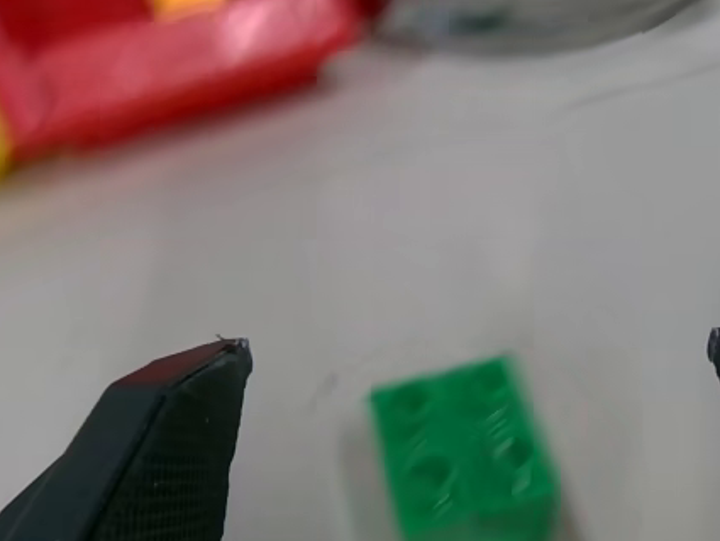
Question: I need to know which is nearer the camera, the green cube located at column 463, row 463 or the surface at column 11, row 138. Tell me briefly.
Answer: The nearer one is the green cube located at column 463, row 463.

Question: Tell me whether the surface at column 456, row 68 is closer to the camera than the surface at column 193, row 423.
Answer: No.

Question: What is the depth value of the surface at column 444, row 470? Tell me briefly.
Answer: Roughly 5.3 inches.

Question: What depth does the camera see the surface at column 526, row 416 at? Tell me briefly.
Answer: The depth is 5.5 inches.

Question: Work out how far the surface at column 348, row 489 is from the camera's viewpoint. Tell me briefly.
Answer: Close to 6.6 inches.

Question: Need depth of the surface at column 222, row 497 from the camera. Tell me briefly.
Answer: 3.5 inches from the camera.

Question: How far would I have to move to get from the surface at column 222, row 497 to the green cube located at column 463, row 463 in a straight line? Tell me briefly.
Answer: I'd say 2.5 inches.

